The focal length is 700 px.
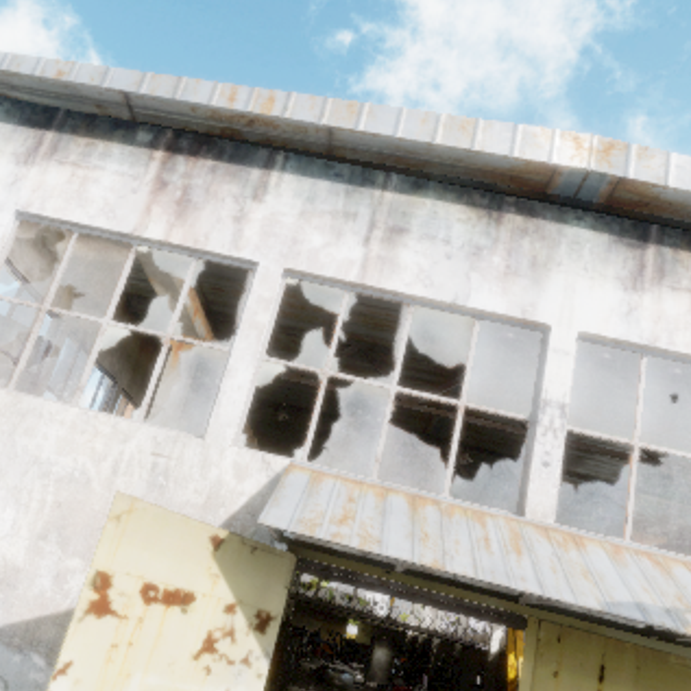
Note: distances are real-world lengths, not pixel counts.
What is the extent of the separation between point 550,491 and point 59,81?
897 cm

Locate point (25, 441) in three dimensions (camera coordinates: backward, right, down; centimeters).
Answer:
(-879, -415, 123)

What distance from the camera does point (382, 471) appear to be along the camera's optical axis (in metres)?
30.6

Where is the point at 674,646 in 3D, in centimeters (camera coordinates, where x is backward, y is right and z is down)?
(-812, 374, 343)

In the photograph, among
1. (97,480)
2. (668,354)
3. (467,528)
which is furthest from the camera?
(668,354)

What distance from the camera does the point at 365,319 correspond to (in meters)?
15.9

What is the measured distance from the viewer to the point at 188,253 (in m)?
10.0

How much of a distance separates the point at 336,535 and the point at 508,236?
5.19 m

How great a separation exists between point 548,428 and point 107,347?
1172 cm

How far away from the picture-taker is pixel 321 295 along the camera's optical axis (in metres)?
15.2

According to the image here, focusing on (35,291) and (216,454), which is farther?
(35,291)

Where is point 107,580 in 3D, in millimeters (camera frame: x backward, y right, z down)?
(-6182, -2158, 2124)

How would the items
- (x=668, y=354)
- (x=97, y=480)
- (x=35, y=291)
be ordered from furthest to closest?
(x=35, y=291)
(x=668, y=354)
(x=97, y=480)

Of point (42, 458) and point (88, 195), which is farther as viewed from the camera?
point (88, 195)

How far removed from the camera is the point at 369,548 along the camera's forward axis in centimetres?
689

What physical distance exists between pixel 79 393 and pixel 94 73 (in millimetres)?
4781

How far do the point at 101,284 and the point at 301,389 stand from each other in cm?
781

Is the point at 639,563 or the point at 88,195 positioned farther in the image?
the point at 88,195

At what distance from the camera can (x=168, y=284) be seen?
1179cm

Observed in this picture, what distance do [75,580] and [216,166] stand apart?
6065 mm

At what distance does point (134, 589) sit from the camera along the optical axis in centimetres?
641

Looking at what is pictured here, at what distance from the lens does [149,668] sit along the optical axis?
6522mm

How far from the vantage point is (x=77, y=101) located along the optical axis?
10540 millimetres
